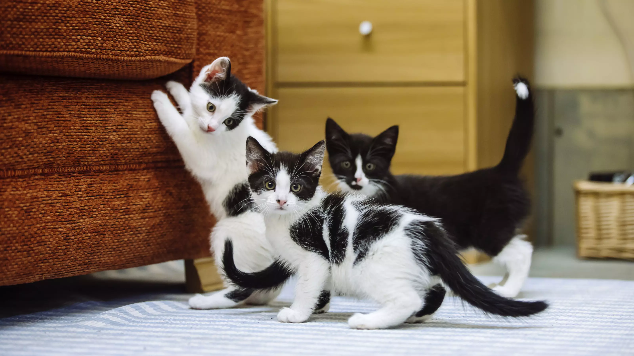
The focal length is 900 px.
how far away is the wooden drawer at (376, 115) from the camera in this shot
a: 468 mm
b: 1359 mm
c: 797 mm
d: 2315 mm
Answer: b: 1359 mm
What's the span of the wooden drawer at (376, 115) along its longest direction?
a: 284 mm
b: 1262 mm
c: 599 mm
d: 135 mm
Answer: a: 284 mm
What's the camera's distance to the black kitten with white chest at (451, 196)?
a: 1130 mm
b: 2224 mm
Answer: a: 1130 mm
